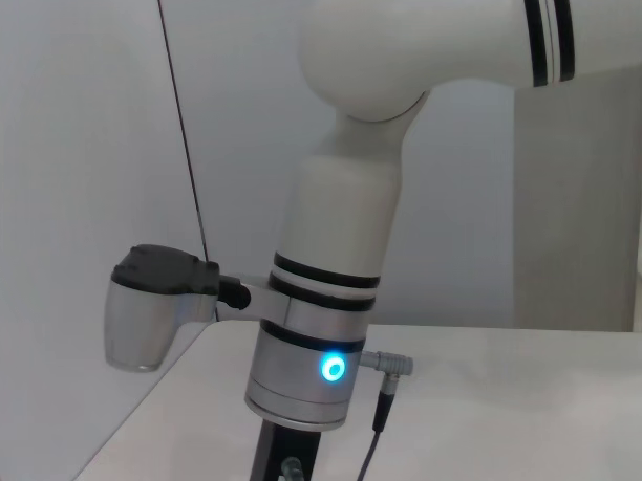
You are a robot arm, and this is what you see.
Say the depth of the spot at pixel (386,8). Report lengths in cm. Round it. Return JSON. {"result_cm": 26}
Range to the spot at pixel (344,437)? Report lengths in cm. Round it. Return JSON. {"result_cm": 60}
does the spot at pixel (253,414) sit further than 100 centimetres away from the lens
Return JSON. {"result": false}
If you measured from the camera, would the spot at pixel (529,388) or the spot at pixel (317,182) be closer? Return JSON. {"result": "spot at pixel (317,182)"}
How far away does the spot at pixel (430,247) sit from the point where this was shot? Report lengths in cm. Round it. Return JSON. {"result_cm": 79}
Work out how far the spot at pixel (28,283) is from the camera's viewpoint. Report lengths in cm. Round it. Return JSON. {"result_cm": 52}
Distance of the spot at pixel (529,388) relative to the spot at pixel (344,437)? Report lengths in cm. Round it. Return JSON. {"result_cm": 19}
